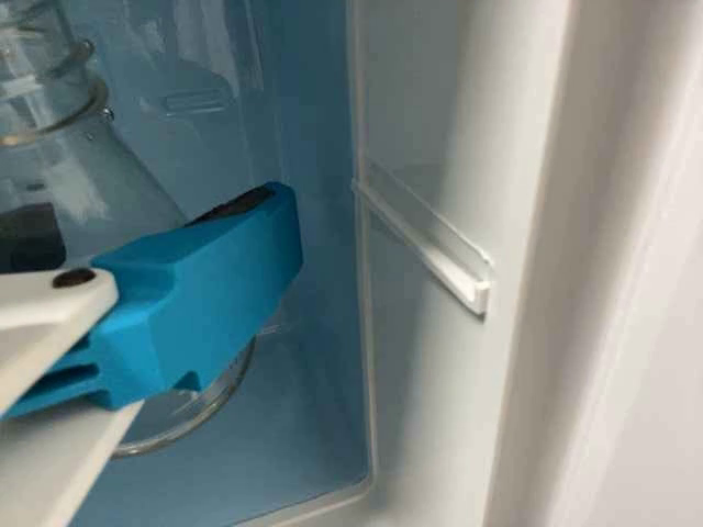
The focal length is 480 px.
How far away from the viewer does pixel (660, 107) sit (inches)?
~2.8 in.
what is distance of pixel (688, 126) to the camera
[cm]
~7.2 cm.
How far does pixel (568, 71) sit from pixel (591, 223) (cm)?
~2.6 cm.
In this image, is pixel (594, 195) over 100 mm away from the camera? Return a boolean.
False
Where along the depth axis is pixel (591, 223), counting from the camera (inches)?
~3.3 in.
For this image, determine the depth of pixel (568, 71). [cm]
~7.5 cm.
